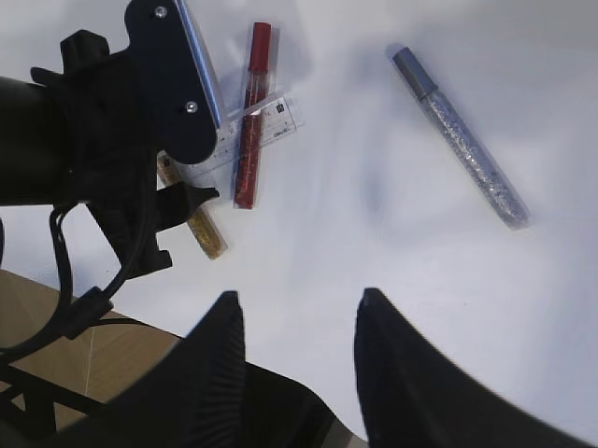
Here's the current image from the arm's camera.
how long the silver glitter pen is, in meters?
0.131
